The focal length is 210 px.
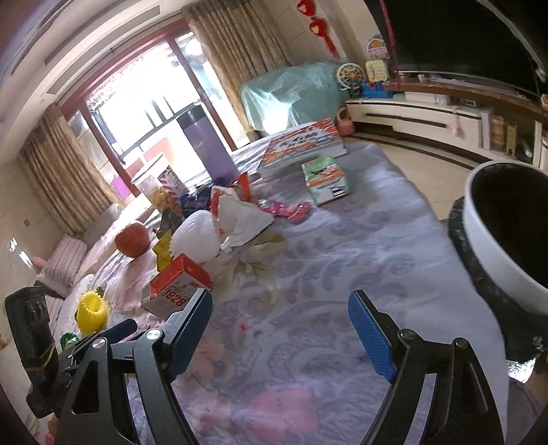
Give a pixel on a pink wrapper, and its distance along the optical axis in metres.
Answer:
(288,209), 0.277 metres

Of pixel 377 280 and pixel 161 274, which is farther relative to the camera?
pixel 161 274

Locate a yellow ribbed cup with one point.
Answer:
(91, 310)

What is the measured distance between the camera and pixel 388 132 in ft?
4.236

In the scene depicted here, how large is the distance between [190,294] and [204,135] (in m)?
0.316

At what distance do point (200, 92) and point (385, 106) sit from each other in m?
1.985

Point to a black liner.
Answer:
(513,211)

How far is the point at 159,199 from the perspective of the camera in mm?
426

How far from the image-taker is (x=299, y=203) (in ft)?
0.926

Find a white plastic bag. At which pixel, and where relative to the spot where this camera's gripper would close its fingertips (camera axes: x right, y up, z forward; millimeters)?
(221, 223), offset (-66, 50, 108)

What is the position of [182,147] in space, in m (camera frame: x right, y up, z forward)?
(-1.623, 1.490, 3.117)

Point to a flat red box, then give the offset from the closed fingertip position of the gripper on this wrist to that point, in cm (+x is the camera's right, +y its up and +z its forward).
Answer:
(305, 142), offset (5.2, 21.4, 24.9)

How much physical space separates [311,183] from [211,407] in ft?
0.849

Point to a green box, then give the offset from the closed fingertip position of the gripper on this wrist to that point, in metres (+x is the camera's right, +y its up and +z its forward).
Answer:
(325, 180), offset (0.056, 0.102, 0.113)

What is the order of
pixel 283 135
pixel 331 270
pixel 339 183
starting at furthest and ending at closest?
pixel 283 135, pixel 339 183, pixel 331 270

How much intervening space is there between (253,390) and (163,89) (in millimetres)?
3832

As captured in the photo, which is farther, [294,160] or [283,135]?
[283,135]

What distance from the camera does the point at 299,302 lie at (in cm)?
17.4

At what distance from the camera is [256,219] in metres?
0.254

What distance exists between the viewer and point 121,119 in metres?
2.330

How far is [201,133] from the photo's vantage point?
1.220ft

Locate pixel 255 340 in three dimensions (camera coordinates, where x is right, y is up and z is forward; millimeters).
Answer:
(-19, -90, 164)

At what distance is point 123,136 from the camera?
2505mm
